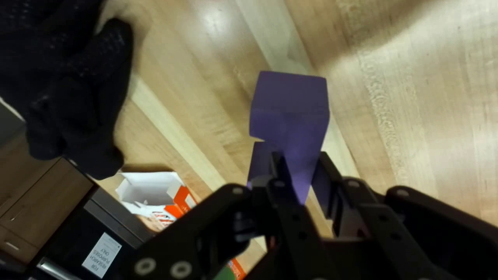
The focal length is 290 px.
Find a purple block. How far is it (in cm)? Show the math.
Location: (290, 97)
Endpoints: (249, 127), (323, 141)
Apparent span = √((323 - 249)² + (141 - 127)²) = 75 px
Actual span ≈ 3.9 cm
Distance = focal length · actual span / apparent span = 290 · 3.9 / 75 = 15.1 cm
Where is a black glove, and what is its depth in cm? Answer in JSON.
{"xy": [73, 89], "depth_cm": 18.7}
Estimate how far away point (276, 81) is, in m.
0.162
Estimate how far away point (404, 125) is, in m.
0.196
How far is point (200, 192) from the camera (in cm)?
33.4
